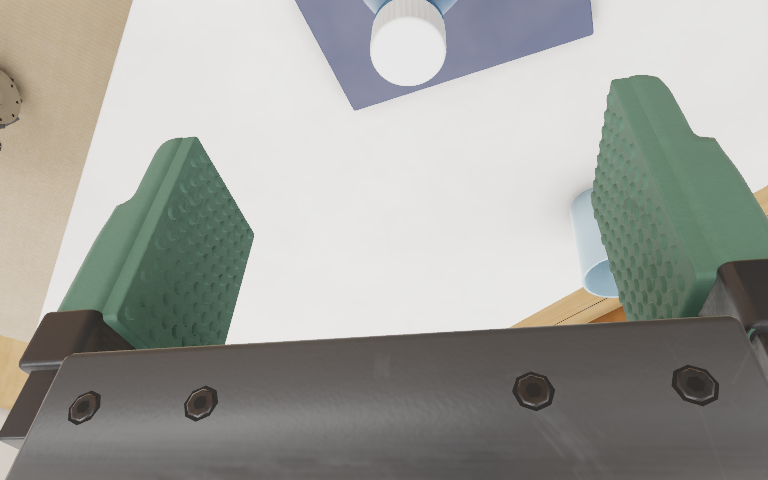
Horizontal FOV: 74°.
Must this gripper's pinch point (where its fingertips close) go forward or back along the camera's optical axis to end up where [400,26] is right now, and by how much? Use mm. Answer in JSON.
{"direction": "forward", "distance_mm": 48}

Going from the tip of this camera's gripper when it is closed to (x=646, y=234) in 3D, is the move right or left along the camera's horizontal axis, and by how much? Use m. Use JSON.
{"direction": "right", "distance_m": 0.044}

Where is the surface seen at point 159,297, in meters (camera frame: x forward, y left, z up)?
(0.104, 0.046, -0.012)

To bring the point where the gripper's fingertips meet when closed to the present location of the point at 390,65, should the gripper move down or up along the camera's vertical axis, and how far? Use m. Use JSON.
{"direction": "up", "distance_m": 0.047}

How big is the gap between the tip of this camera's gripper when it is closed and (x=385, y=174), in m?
0.370

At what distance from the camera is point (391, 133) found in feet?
1.504

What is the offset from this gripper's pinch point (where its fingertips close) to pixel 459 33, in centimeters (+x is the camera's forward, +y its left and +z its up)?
(23.7, -5.0, 13.1)

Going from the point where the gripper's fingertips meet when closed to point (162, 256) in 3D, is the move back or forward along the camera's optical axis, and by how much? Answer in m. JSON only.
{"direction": "back", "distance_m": 0.024}

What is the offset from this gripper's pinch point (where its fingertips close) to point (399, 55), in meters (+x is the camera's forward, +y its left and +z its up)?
(0.057, -0.001, 0.050)

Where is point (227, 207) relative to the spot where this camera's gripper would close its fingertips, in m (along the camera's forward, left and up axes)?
(0.005, 0.046, -0.009)

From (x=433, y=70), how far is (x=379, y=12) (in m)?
0.029

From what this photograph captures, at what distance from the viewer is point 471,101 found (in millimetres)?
429

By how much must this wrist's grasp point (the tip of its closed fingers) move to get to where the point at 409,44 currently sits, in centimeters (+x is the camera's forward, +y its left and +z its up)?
(5.3, -0.4, 5.2)

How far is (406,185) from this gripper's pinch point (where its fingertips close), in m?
0.379

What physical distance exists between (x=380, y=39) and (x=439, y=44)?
21 millimetres

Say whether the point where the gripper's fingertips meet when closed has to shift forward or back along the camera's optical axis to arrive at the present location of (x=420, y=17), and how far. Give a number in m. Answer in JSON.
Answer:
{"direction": "forward", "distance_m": 0.047}

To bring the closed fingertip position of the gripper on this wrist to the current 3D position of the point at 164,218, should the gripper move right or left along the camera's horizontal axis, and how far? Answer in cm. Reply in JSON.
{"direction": "left", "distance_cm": 5.1}

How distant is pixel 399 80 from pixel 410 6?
2.6cm

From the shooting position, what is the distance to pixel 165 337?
105 mm

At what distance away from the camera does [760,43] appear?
1.241ft
